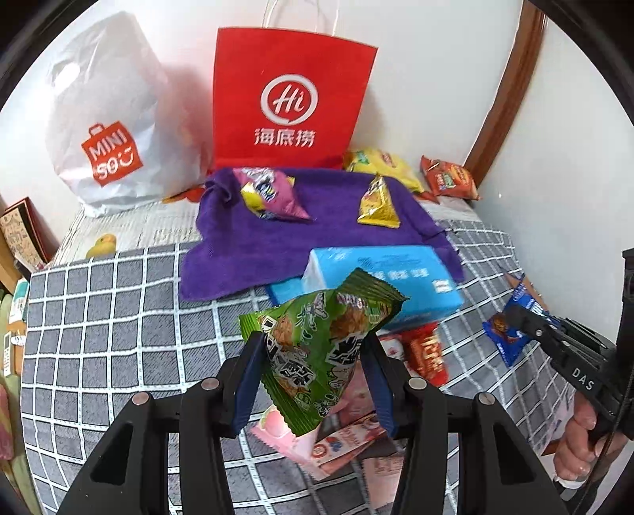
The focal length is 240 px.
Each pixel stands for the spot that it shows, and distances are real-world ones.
Straight-line distance, the point at column 482, row 333 to the point at column 417, row 303: 16.0 cm.
Checking the point at column 308, row 214 against the point at column 417, row 303, the one with less depth is the point at column 417, row 303.
The estimated depth of the point at column 169, row 244 from the camera is 26.3 cm.
In this photo, of the point at column 182, row 439 and the point at column 495, row 301, the one closer to the camera is the point at column 182, row 439.
Looking through the camera, the point at column 327, row 237 is about 32.6 cm away.
The point at column 482, row 333 is at a depth of 27.4 cm.
Measured in 3D, the distance from the point at column 169, row 244 to the point at column 182, row 439 is 27.3 cm.
As the crow flies, the point at column 495, row 301 to the point at column 327, row 237 is 29.3 cm.
